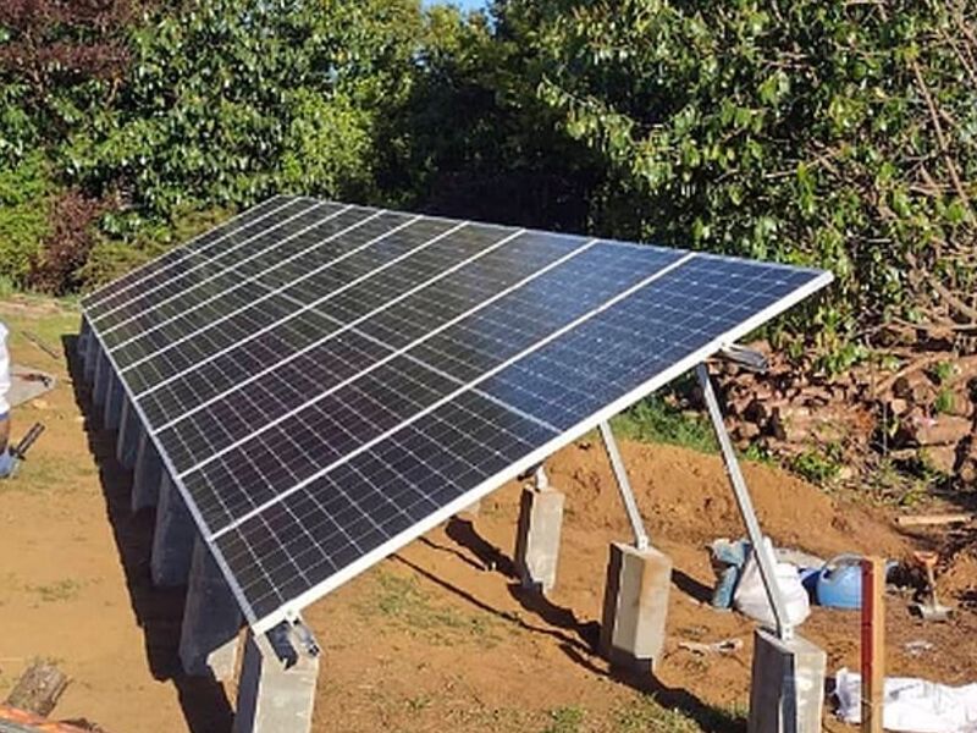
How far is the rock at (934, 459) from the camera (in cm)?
1303.9
